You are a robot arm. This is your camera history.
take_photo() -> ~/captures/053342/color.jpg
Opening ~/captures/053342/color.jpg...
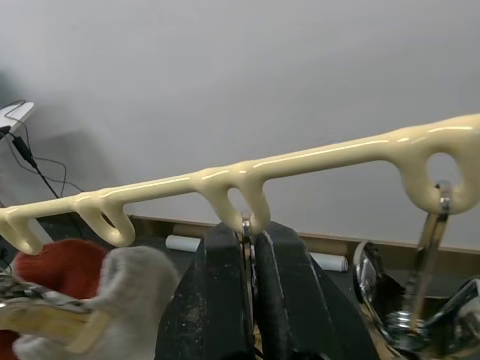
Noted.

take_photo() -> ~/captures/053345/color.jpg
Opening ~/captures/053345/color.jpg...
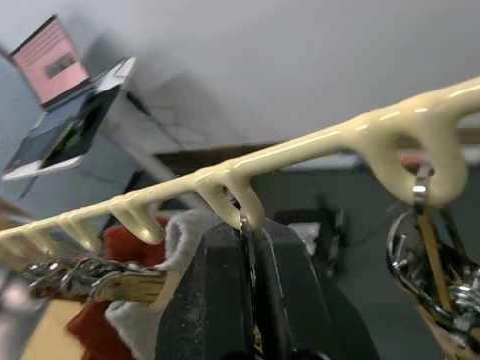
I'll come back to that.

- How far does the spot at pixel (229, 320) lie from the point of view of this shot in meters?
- 0.062 m
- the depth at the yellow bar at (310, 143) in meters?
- 0.079 m
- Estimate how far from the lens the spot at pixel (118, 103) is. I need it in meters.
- 1.059 m
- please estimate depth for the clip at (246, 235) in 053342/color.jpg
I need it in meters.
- 0.090 m
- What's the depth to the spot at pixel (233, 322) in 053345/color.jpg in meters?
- 0.062 m
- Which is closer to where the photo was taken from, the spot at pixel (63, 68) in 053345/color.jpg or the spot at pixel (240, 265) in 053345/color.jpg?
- the spot at pixel (240, 265) in 053345/color.jpg
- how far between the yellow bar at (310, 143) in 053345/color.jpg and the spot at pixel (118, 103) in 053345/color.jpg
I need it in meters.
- 1.060 m
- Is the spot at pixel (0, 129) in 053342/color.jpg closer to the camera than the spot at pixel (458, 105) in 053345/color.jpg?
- no
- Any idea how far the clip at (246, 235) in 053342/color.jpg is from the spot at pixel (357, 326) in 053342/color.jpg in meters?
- 0.033 m
